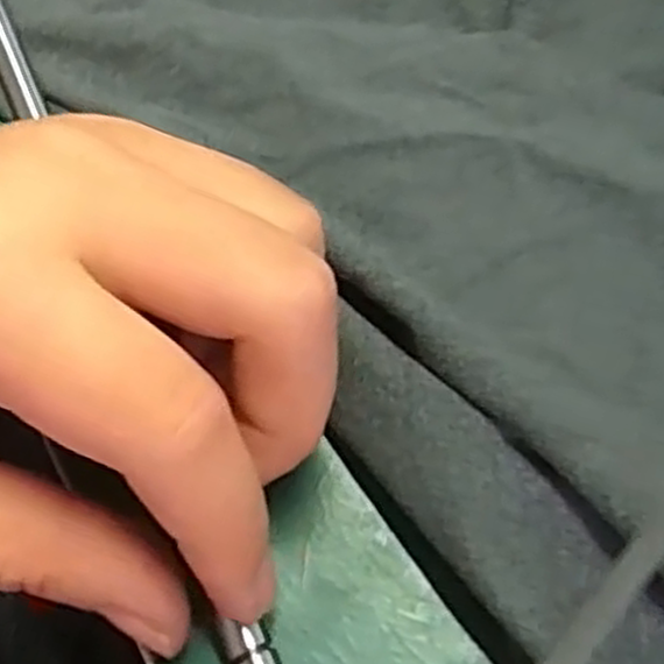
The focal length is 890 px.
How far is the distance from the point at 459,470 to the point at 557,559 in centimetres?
2.3

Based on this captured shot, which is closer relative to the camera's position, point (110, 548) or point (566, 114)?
point (110, 548)

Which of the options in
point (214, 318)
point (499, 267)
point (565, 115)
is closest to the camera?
point (214, 318)

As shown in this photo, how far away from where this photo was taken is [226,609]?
0.487 feet

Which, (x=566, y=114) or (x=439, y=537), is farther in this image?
(x=566, y=114)

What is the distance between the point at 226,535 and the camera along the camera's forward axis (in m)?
0.137

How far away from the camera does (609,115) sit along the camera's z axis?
0.676ft

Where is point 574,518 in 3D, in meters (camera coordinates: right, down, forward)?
(0.042, 0.031, 0.162)

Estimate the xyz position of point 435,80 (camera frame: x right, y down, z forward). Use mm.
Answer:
(25, -60, 205)

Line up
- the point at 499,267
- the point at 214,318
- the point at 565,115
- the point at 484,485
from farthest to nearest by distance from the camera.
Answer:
1. the point at 565,115
2. the point at 499,267
3. the point at 484,485
4. the point at 214,318

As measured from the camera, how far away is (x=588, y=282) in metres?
0.184

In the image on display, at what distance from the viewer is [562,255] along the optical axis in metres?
0.185

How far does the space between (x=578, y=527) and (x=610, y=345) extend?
0.125 ft

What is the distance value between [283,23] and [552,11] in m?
0.069

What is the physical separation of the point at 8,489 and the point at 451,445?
7.5cm

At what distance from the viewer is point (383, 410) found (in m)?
0.165

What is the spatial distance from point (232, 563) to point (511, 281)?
79 mm

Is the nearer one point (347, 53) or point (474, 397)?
point (474, 397)

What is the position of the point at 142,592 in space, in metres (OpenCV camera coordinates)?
(-0.031, 0.041, 0.150)

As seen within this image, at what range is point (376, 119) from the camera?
195 millimetres

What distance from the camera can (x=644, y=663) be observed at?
160 mm

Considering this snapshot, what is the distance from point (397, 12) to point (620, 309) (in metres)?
0.097

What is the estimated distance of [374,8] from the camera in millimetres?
223
